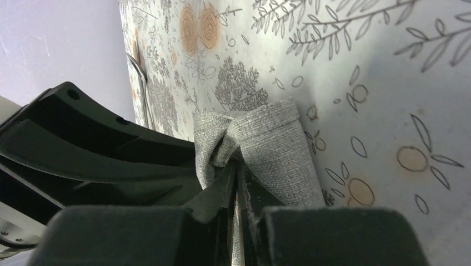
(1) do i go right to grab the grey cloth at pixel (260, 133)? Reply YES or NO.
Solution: YES.
